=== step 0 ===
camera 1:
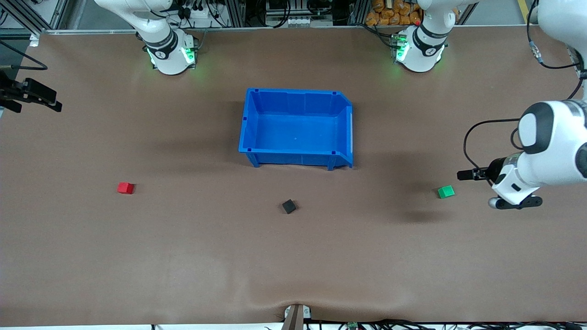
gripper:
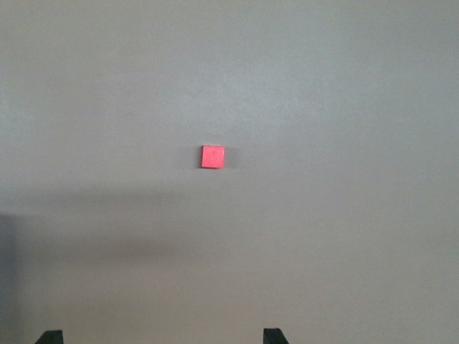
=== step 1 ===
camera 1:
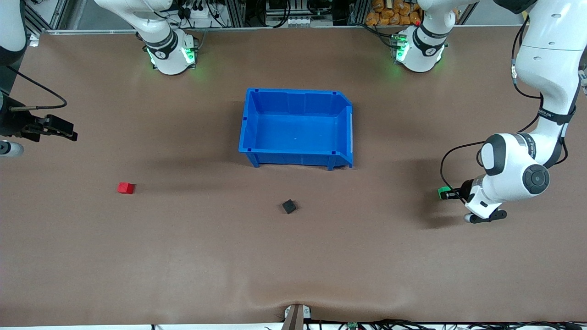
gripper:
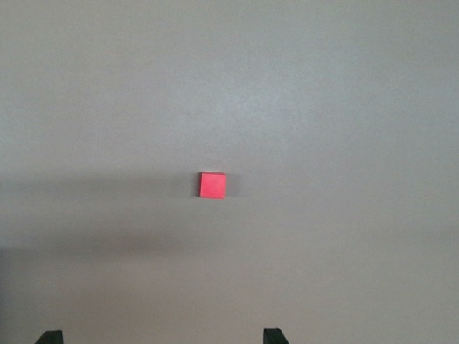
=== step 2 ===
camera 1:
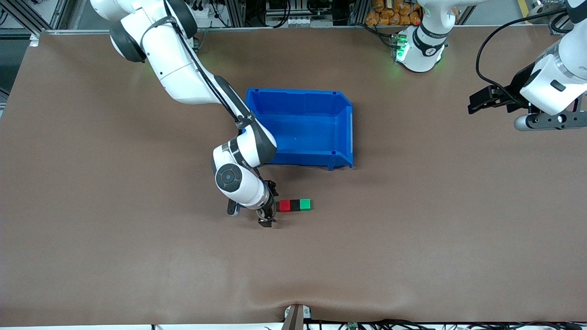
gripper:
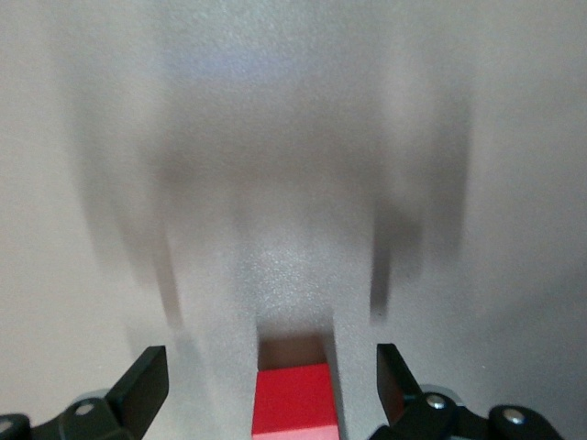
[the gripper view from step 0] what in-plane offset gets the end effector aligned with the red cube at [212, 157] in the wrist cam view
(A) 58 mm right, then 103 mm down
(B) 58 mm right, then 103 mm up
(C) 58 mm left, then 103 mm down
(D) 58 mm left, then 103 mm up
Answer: (B)
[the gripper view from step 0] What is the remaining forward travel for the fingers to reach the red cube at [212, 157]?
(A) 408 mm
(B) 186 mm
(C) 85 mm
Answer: (A)
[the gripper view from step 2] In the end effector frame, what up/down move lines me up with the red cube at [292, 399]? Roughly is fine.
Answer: 14 mm down
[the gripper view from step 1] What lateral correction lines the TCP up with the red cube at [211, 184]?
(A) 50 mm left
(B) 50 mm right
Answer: (B)
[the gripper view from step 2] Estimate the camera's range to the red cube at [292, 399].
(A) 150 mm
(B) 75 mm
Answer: (A)
